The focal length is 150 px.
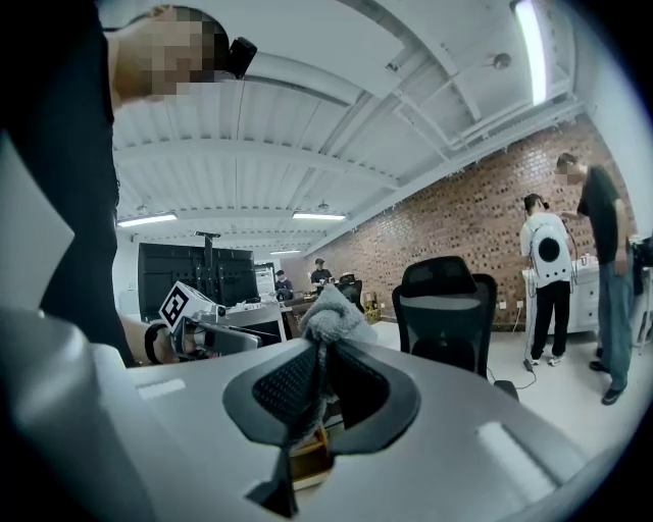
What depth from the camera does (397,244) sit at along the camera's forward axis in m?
2.876

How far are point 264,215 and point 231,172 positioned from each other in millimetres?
1220

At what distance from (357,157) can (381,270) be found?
7.423ft

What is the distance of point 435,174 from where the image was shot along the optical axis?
205.3 cm

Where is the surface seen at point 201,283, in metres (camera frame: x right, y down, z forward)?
(-1.087, 0.204, 1.108)

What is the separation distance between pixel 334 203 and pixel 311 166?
57.33 inches

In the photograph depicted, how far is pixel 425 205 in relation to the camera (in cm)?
231.0

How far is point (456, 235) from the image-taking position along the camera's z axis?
1926 mm

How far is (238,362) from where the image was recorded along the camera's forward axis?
0.066 metres

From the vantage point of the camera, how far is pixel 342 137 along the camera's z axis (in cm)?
162.1

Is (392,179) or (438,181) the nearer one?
(438,181)

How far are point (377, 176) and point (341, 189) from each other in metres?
0.714

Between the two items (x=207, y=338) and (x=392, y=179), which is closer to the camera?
(x=207, y=338)

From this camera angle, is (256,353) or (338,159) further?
(338,159)

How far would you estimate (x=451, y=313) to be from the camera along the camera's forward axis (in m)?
0.562

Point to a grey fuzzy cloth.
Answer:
(329, 314)

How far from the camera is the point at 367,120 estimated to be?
1404 mm

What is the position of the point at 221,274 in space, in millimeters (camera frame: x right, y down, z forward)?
(-976, 133, 1262)
